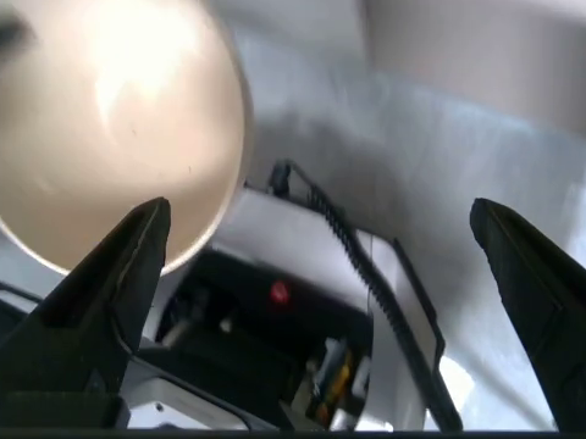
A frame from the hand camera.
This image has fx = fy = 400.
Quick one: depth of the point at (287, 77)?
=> 0.770 meters
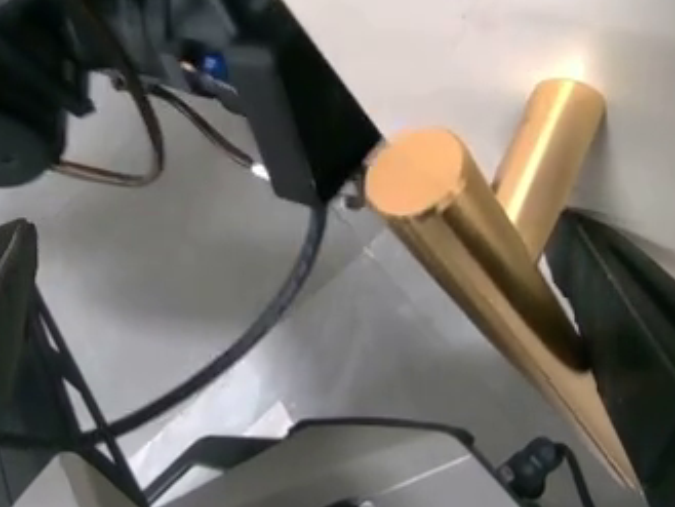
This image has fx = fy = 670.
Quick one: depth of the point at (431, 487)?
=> 0.536 meters
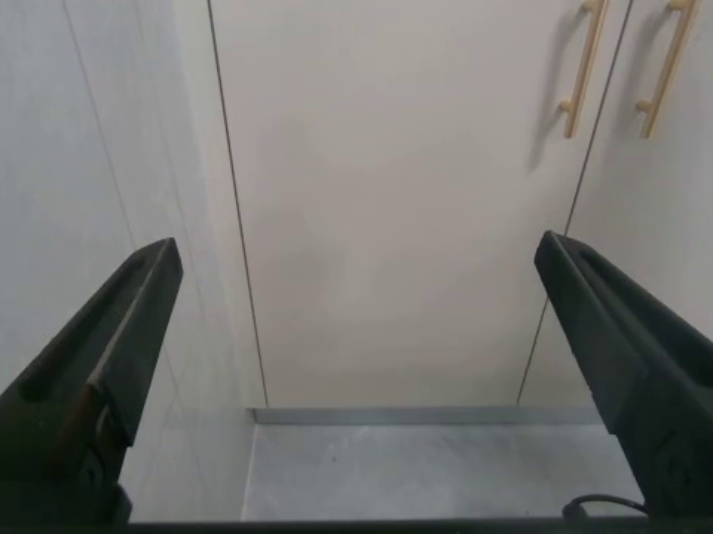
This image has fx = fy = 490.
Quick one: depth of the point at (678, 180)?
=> 0.701 meters
